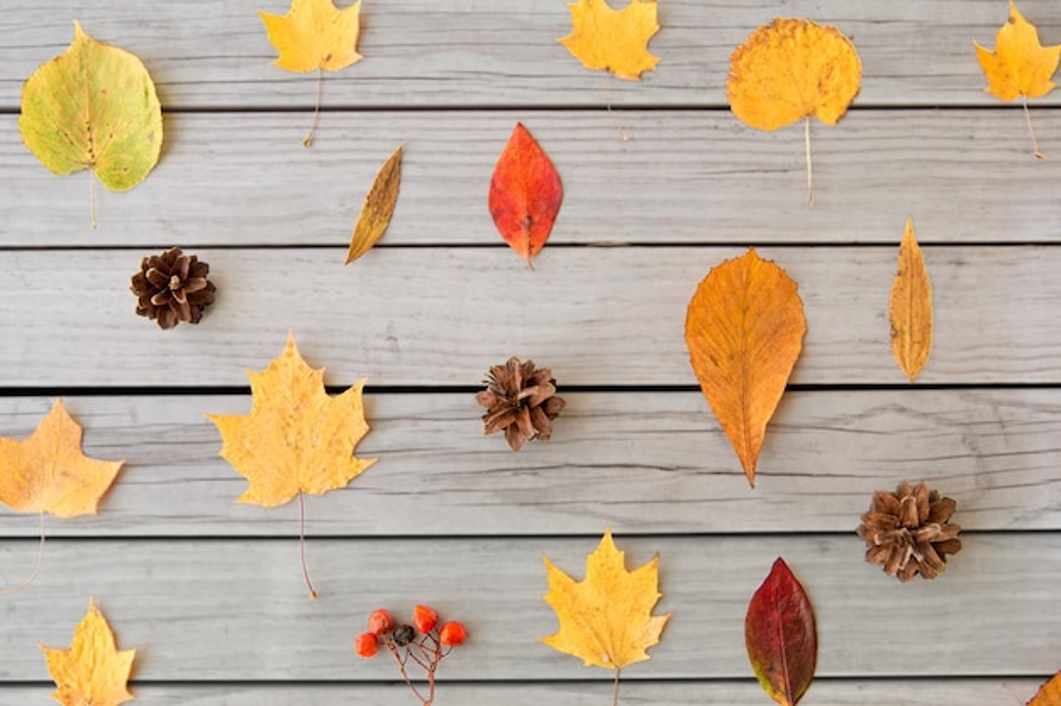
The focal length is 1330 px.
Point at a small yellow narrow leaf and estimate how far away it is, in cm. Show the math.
Location: (911, 307)
Endpoints: (911, 219), (912, 381)
Size in the image = sqrt((912 - 911)^2 + (381 - 219)^2) = 162 px
Real size: about 8.4 cm
Depth = focal length * real size / size in the image = 1330 * 8.4 / 162 = 69.0 cm
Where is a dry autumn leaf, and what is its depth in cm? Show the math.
Location: (295, 434)
Endpoints: (292, 336), (312, 596)
Size in the image = sqrt((312 - 292)^2 + (596 - 336)^2) = 261 px
Real size: about 13.3 cm
Depth = focal length * real size / size in the image = 1330 * 13.3 / 261 = 67.8 cm
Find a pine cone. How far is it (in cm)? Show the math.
Location: (911, 532)
Endpoints: (866, 513), (958, 551)
Size in the image = sqrt((958 - 866)^2 + (551 - 513)^2) = 100 px
Real size: about 4.9 cm
Depth = focal length * real size / size in the image = 1330 * 4.9 / 100 = 65.2 cm
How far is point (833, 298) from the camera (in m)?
0.684
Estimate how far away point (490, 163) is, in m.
0.691
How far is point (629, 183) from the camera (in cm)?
68.9
